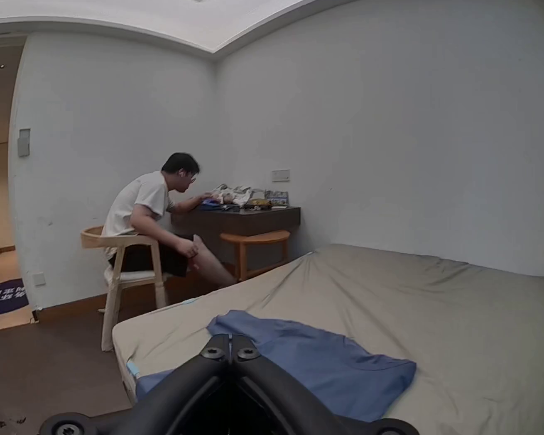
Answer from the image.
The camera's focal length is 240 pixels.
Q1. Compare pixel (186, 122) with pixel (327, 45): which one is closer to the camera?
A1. Pixel (327, 45)

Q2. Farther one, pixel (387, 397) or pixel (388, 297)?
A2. Pixel (388, 297)

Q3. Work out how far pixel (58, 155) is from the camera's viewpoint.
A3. Around 1.19 meters

